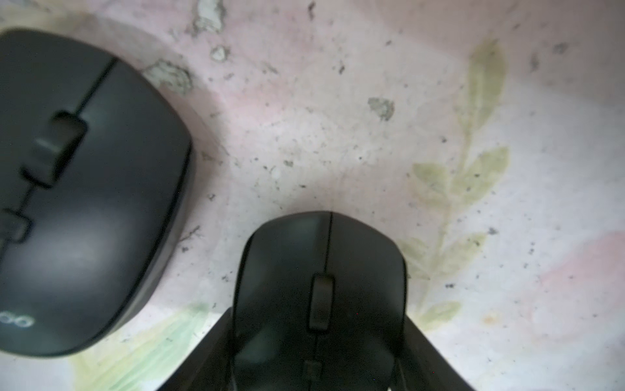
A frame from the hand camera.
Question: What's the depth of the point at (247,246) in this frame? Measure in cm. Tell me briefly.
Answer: The point at (247,246) sits about 7.1 centimetres away.

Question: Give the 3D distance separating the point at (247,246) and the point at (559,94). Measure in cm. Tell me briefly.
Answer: 11.4 centimetres

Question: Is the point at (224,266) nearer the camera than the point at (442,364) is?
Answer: no

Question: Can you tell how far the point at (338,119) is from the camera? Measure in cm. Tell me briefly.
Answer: Maybe 7.4 centimetres.

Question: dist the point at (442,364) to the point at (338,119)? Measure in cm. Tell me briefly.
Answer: Roughly 7.4 centimetres.

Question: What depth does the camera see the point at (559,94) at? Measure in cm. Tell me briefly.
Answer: Approximately 7.4 centimetres.

